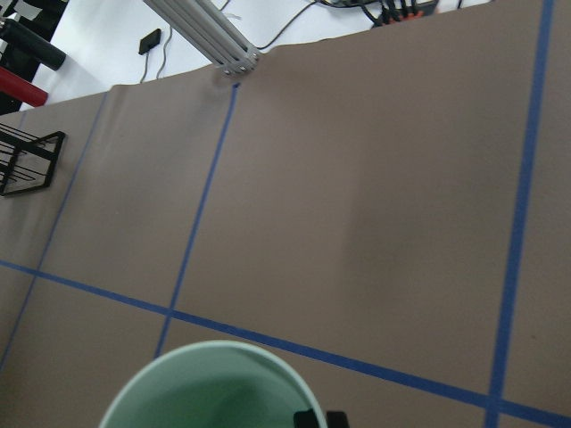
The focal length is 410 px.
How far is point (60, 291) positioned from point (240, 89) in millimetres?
496

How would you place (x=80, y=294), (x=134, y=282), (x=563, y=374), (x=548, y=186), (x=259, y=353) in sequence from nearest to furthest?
(x=259, y=353), (x=563, y=374), (x=548, y=186), (x=134, y=282), (x=80, y=294)

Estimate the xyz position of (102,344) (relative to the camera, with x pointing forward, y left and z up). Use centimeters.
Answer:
(63.6, 28.4, -20.5)

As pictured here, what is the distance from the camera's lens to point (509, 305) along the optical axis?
0.345m

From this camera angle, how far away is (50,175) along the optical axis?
0.944 metres

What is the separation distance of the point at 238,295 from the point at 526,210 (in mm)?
329

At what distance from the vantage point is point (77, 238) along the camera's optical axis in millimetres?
791

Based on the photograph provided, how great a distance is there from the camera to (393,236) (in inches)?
16.74

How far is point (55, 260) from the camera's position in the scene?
80.8 centimetres

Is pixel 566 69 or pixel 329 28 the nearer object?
pixel 566 69

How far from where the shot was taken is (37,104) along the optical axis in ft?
4.265

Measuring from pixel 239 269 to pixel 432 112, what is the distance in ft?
0.972

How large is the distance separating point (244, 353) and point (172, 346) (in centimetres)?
39.7

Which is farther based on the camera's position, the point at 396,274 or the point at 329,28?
the point at 329,28

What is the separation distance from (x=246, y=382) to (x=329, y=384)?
22.5 cm

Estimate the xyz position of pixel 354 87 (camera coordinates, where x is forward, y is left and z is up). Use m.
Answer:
(0.522, -0.087, 0.158)

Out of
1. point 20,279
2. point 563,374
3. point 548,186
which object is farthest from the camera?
point 20,279

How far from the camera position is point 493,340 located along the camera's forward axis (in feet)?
1.126

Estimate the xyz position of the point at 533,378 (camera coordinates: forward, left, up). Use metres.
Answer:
(0.319, -0.194, -0.130)

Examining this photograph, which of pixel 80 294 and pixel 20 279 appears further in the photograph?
pixel 20 279

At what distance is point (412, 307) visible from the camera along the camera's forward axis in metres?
0.390

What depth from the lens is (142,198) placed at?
0.710m

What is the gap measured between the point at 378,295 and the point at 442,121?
0.196 metres
